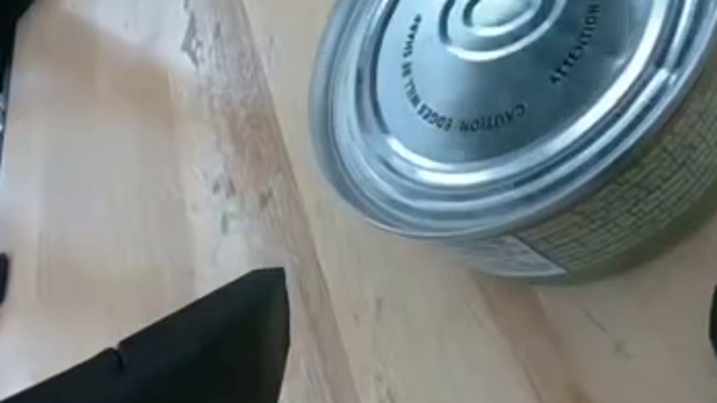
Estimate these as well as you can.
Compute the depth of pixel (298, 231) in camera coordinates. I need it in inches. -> 8.5 in
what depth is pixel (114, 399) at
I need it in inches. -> 2.6 in
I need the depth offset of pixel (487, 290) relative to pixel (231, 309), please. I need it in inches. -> 2.8 in
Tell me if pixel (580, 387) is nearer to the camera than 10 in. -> yes
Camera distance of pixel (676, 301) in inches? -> 5.1 in
